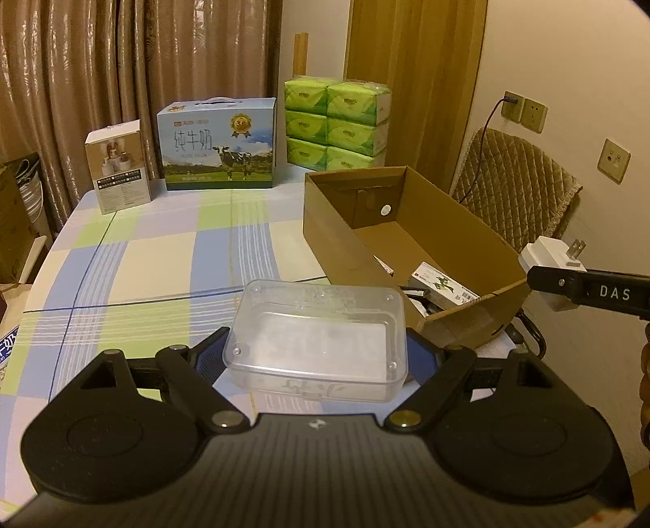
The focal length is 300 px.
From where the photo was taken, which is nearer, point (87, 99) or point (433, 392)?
point (433, 392)

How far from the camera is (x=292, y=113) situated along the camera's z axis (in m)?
0.721

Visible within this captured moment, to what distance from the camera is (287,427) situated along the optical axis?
0.190 feet

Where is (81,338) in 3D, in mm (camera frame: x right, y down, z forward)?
(-343, 116, 332)

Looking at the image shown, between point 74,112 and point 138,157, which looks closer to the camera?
point 138,157

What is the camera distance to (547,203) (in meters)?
0.620

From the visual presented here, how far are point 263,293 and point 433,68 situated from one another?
36.19 inches

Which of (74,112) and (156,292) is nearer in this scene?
(156,292)

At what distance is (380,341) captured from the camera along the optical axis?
12.6cm

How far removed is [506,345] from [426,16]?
2.819 ft

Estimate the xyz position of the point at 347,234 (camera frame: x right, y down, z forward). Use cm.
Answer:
(3.6, -2.9, 36.7)

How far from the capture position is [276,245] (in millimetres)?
532

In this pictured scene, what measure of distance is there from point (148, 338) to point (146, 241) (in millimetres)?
234

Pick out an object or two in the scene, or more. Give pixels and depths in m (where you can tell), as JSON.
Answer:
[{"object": "cardboard box", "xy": [459, 228], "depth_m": 0.449}, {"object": "small printed carton", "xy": [443, 282], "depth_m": 0.400}, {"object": "counter", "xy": [171, 260], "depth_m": 0.481}, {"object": "clear plastic box", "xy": [319, 345]}]

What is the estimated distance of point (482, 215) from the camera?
2.799 ft

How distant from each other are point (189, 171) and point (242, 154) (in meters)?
0.134

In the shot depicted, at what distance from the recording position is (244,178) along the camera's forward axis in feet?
2.209

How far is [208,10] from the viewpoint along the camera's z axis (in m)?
0.963
